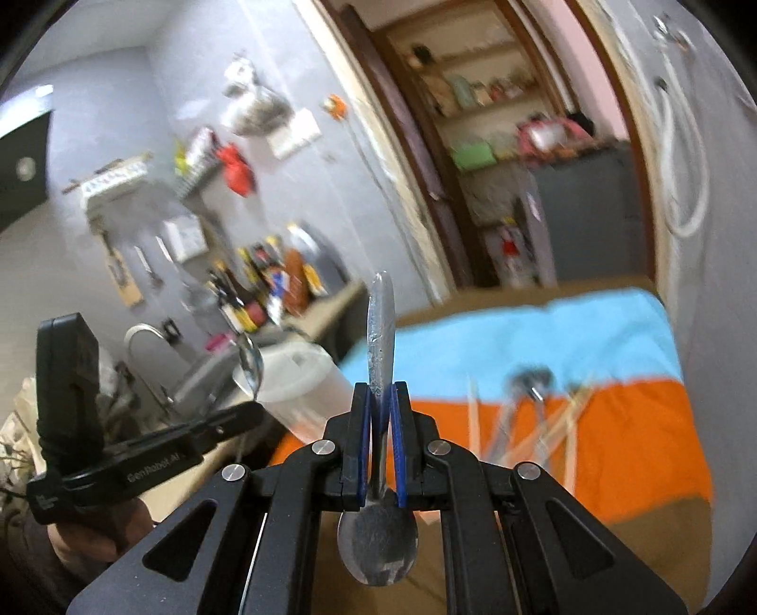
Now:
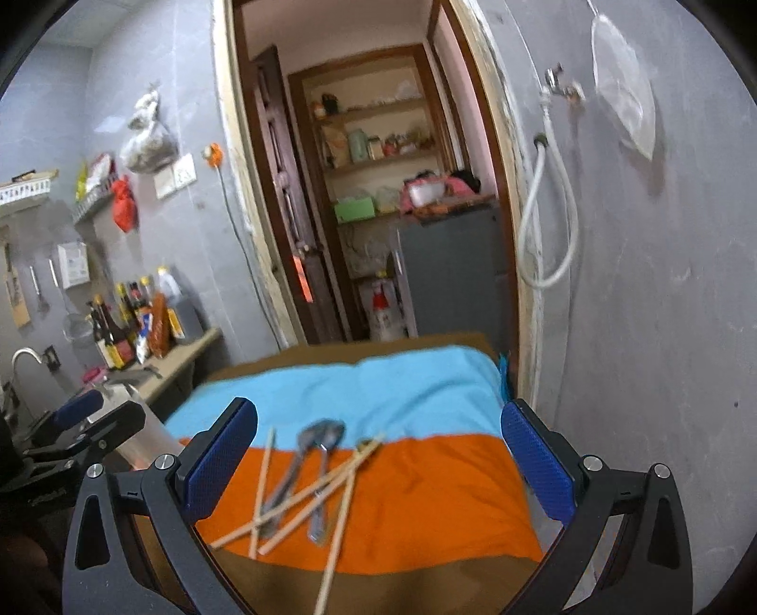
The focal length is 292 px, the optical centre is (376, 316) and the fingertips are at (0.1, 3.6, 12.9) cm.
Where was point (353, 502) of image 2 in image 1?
[578, 449]
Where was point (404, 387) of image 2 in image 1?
[598, 330]
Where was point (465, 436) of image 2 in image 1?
[661, 381]
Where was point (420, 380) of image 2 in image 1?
[612, 323]
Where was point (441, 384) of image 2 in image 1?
[632, 327]
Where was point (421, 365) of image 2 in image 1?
[610, 307]
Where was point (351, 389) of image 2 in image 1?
[547, 333]
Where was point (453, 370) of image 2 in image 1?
[639, 313]
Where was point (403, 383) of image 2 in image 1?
[597, 326]
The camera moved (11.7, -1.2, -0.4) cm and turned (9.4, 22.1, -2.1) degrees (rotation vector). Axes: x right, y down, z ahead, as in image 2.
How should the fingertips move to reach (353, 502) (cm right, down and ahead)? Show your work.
Match in image 1: (578, 449)
Lens distortion: too large to triangulate
Depth by eye ~ 23.7 cm
Right of the camera ~ -2.2 cm
Down from the camera ~ 17.8 cm
From the fingertips = (right, down, depth) - fingertips = (-2.2, 17.8, 23.7) - (0.1, 3.6, 12.9) = (-2.3, 14.2, 10.8) cm
Between the fingers? no
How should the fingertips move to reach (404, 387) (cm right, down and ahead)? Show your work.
Match in image 1: (598, 330)
Lens distortion: too large to triangulate
Depth by eye ~ 36.5 cm
Right of the camera ~ 3.6 cm
Down from the camera ~ 9.1 cm
From the fingertips = (right, down, depth) - fingertips = (3.6, 9.1, 36.5) - (0.1, 3.6, 12.9) = (3.5, 5.5, 23.6) cm
Between the fingers? no
